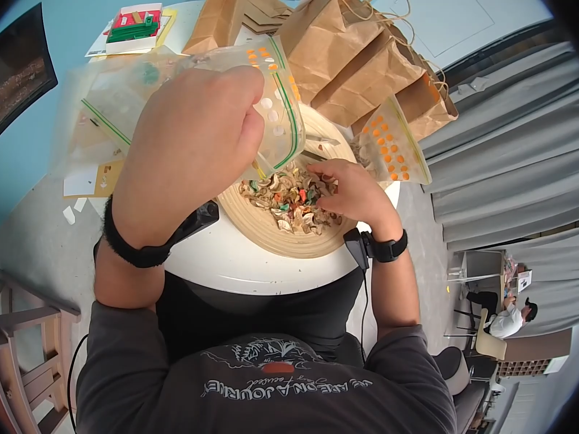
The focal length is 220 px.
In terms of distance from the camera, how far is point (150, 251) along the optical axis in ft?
0.466

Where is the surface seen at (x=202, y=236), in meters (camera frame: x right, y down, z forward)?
(-0.127, 0.028, 0.307)

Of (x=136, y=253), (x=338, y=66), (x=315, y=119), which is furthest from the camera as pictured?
(x=315, y=119)

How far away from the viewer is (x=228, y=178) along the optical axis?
0.133m

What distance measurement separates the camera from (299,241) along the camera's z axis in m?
0.348

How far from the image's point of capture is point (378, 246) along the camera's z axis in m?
0.311

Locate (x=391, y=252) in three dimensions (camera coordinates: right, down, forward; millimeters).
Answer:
(150, 51, 299)

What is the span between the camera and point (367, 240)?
12.94 inches

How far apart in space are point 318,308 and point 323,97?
1.614 feet

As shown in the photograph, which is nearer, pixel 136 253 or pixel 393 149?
pixel 136 253

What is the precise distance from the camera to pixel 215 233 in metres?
0.317

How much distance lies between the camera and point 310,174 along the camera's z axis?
40.0 centimetres

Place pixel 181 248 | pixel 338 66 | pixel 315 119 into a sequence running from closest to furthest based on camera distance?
pixel 181 248 < pixel 338 66 < pixel 315 119

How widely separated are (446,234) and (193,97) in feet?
8.686

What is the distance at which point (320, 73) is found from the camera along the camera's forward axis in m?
0.363

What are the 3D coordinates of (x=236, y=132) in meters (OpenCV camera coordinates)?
(-0.030, -0.049, 0.121)

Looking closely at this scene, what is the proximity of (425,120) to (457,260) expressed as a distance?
8.332 feet

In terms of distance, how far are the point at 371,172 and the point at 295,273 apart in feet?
0.835

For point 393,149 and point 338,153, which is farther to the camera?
point 338,153

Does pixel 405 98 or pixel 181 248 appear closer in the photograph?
pixel 181 248

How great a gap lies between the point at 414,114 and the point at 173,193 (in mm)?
455

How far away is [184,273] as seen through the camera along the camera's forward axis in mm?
283

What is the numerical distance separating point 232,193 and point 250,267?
117 millimetres
